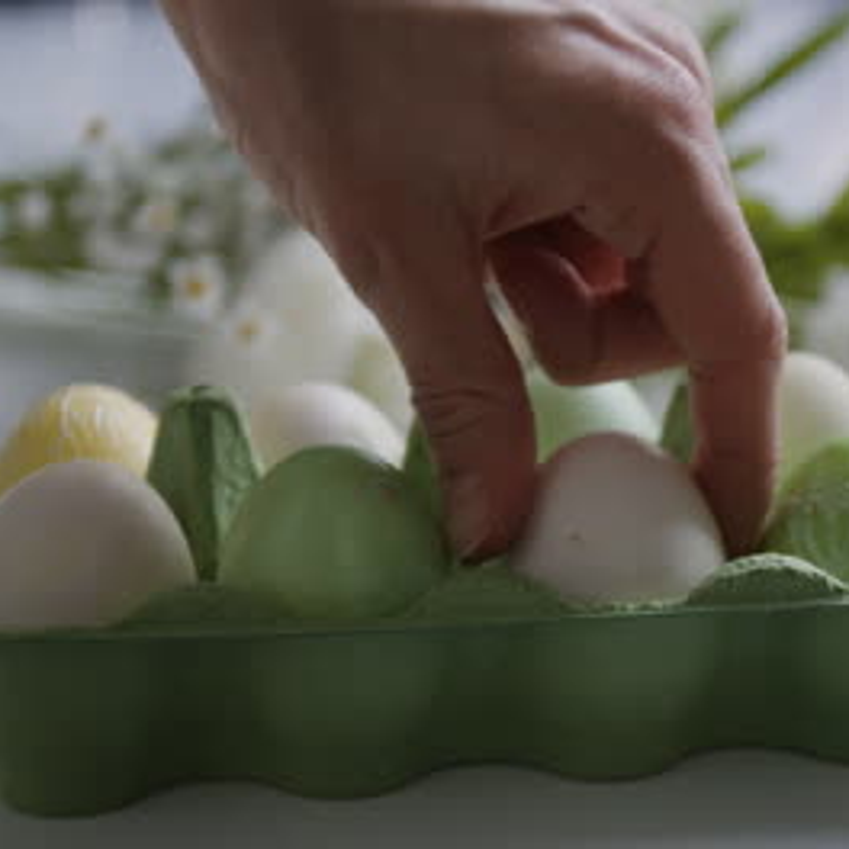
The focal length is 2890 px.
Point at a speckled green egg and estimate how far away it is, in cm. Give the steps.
Position in the image: (336, 538)
Opposite edges: (229, 532), (445, 545)
Apparent size = √((445 - 229)² + (545 - 532)²) = 216 px
Actual size ≈ 4.1 cm
Distance from the camera = focal length × actual size / apparent size = 2890 × 4.1 / 216 = 54.9 cm
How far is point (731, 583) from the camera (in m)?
0.54
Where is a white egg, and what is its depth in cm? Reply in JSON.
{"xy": [69, 551], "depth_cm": 53.8}
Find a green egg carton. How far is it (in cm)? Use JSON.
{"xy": [580, 673], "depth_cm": 54.6}
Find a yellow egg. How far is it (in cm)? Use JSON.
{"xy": [72, 435], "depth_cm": 59.1}
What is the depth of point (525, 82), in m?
0.52
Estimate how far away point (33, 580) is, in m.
0.54
